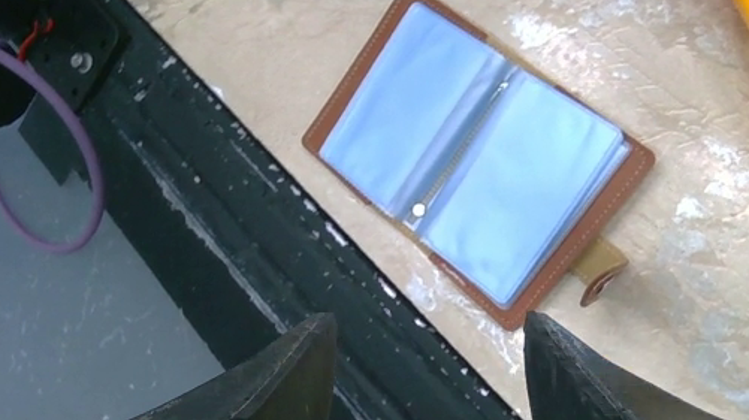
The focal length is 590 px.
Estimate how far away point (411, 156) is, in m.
0.292
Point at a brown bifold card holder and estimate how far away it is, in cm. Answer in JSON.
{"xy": [447, 133], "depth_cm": 28.4}
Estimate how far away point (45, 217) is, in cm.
41.2
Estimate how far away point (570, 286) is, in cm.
27.3
